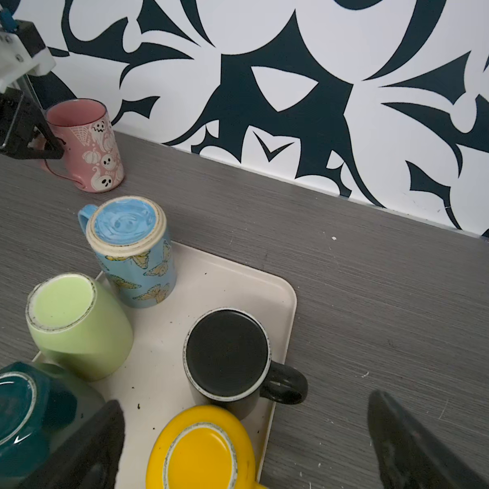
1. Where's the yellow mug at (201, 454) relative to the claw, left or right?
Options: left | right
left
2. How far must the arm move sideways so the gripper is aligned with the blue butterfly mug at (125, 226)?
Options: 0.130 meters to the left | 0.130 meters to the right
0.130 meters to the left
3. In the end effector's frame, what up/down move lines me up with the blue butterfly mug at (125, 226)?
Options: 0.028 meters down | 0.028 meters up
0.028 meters down
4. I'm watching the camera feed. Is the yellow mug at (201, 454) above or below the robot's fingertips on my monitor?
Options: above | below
below
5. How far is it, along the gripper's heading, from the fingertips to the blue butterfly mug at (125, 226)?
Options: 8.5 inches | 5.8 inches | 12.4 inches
8.5 inches
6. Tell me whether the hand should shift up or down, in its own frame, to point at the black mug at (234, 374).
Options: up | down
down
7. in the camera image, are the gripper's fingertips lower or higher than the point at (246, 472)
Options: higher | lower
higher
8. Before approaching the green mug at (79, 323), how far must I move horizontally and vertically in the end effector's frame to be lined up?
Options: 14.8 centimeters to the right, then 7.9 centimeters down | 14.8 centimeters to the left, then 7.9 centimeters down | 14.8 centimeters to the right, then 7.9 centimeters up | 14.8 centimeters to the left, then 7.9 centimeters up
14.8 centimeters to the left, then 7.9 centimeters down
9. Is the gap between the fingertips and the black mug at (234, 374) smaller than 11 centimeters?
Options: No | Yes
No
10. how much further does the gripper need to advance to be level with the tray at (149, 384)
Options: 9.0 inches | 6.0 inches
6.0 inches
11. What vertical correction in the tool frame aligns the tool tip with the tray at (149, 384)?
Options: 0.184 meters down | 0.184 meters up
0.184 meters down
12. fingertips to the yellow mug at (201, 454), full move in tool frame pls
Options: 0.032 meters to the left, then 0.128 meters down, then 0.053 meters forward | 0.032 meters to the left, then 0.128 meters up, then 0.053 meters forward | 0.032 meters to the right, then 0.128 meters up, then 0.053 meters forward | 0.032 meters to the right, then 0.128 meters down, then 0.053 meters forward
0.032 meters to the left, then 0.128 meters down, then 0.053 meters forward
